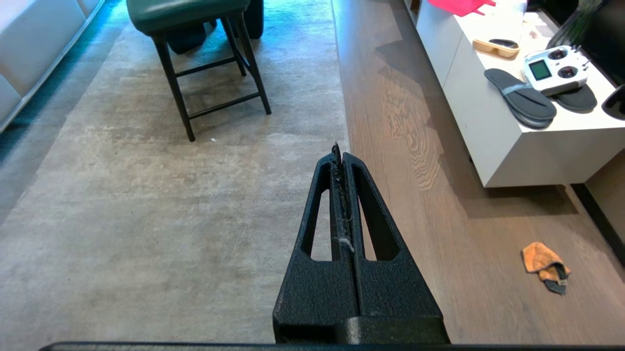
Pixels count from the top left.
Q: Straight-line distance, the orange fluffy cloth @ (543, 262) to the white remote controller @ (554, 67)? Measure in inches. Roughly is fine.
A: About 26 inches
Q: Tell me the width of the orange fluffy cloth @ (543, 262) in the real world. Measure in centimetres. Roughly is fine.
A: About 9 centimetres
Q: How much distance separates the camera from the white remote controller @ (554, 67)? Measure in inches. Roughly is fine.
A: About 40 inches
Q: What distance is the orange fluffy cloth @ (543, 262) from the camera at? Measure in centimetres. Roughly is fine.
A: About 109 centimetres
